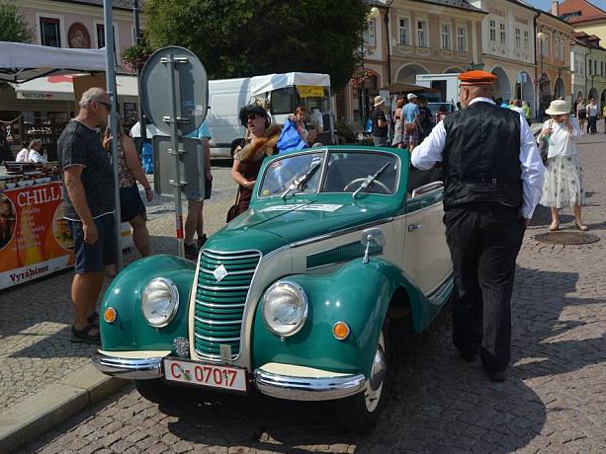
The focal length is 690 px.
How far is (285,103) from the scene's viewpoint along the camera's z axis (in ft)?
70.2

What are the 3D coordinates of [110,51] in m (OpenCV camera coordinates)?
(-1.79, -1.63, 6.31)

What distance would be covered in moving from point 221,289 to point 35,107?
93.8 ft

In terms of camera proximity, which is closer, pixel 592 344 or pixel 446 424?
pixel 446 424

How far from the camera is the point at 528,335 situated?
5.35 metres

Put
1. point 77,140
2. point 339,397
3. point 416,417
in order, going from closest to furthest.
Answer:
point 339,397, point 416,417, point 77,140

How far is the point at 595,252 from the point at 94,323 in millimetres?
5674

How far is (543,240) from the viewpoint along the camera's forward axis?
8.82m

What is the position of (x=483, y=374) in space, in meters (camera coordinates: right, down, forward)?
(1.20, 0.98, 4.62)

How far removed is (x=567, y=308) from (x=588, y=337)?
79cm

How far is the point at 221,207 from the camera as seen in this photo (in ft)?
39.7

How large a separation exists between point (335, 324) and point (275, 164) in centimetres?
220

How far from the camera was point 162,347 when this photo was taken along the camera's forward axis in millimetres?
3882

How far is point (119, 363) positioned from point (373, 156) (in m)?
2.39

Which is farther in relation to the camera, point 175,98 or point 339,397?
point 175,98

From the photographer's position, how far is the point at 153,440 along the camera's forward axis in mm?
3906

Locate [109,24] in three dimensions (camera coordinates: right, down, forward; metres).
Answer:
(-1.77, -1.85, 6.21)

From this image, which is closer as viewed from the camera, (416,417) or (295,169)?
(416,417)

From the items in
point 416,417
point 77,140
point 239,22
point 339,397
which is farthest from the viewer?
point 239,22

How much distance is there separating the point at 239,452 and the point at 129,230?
501 centimetres

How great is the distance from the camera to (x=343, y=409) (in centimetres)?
366

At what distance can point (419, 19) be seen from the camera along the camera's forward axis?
4434 centimetres

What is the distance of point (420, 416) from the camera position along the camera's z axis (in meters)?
4.05
